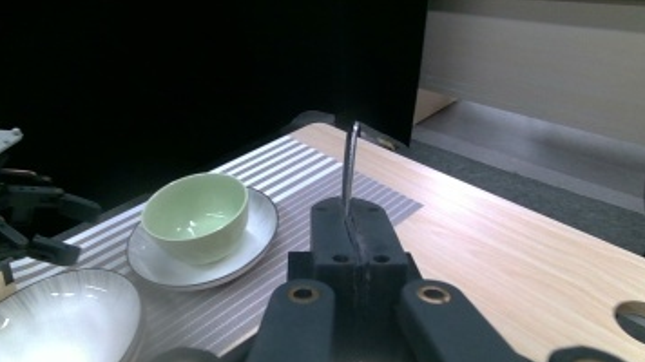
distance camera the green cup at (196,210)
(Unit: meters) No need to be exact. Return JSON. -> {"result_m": 0.50}
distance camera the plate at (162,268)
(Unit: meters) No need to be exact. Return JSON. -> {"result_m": 0.46}
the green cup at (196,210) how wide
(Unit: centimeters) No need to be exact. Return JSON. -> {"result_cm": 12}
